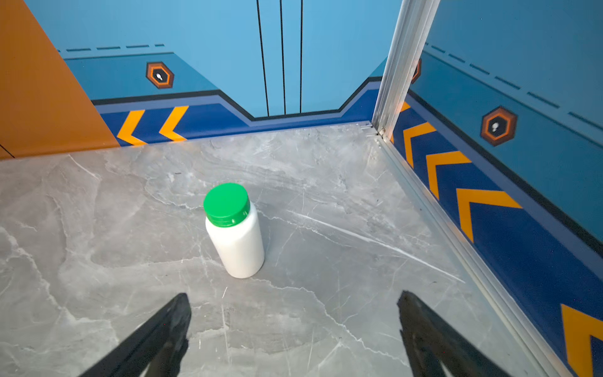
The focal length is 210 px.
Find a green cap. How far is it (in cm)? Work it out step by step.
Position in the image: (227, 202)
Edge pixels: (219, 184), (234, 225)
Size in the image = √((234 − 219)² + (225 − 184)²) = 44 px
Physical size ≈ 4.0 cm
Depth = focal length × physical size ÷ size in the image = 210 × 4.0 ÷ 44 = 19.1 cm
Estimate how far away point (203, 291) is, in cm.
24.1
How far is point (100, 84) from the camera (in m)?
0.374
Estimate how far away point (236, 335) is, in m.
0.214
